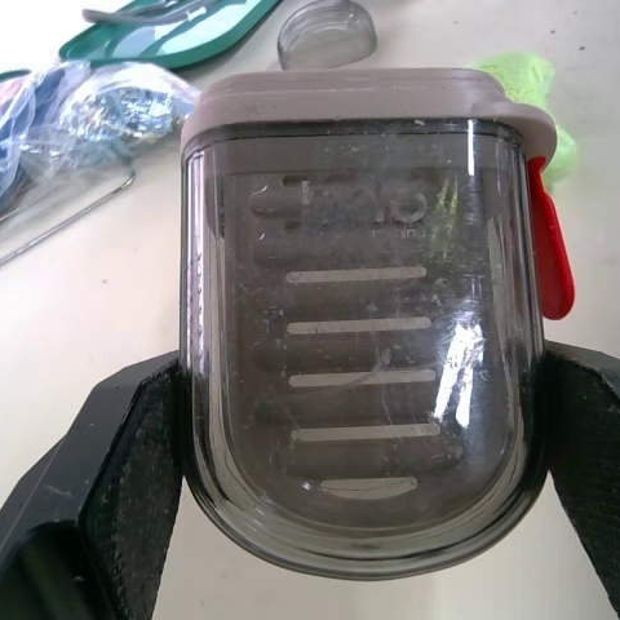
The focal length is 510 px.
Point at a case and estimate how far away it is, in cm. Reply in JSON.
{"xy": [328, 32], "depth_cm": 33.1}
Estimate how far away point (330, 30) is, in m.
0.33
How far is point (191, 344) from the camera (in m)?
0.09
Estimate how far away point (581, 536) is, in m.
0.08
